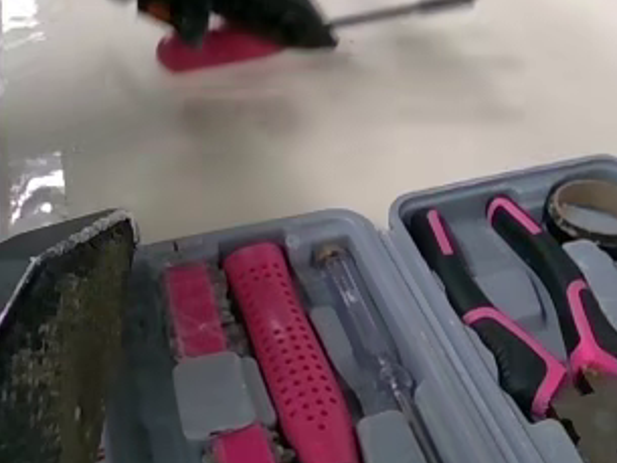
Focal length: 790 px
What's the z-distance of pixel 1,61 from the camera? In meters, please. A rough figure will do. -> 0.45 meters.
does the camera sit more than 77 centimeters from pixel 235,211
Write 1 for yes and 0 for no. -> 0
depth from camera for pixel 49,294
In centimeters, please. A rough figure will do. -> 7 centimeters.
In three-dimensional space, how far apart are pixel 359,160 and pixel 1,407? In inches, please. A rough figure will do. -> 13 inches.
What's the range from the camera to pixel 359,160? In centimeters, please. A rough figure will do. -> 39 centimeters.
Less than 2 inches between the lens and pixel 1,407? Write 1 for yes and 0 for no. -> 0
